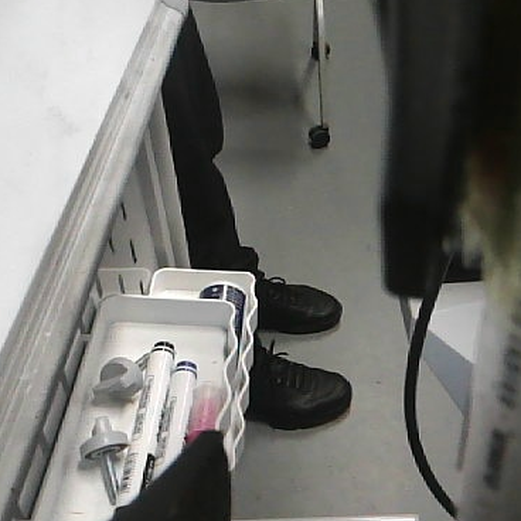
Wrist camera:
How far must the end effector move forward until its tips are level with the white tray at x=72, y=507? 20.3 cm.
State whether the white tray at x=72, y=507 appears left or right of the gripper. Left.
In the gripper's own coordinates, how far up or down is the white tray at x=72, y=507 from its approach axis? 16.5 cm down.
